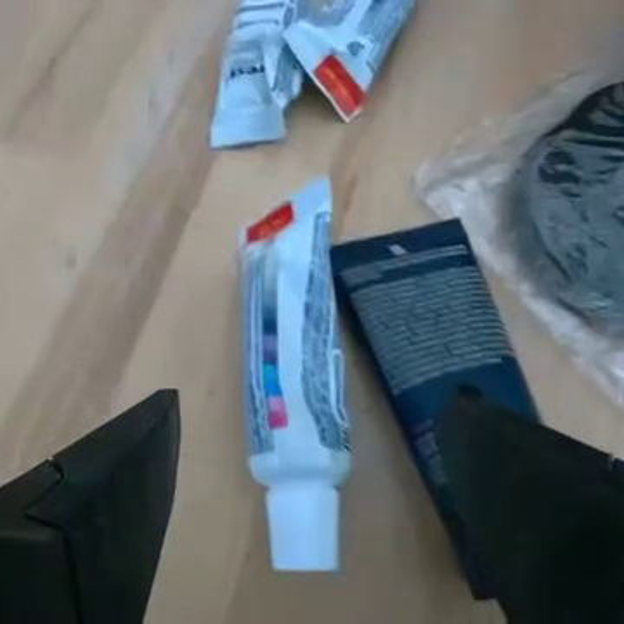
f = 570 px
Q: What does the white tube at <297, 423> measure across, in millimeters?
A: Just about 24 millimeters.
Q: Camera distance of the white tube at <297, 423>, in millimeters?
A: Close to 136 millimeters.
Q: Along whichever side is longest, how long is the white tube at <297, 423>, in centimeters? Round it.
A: About 10 centimeters.
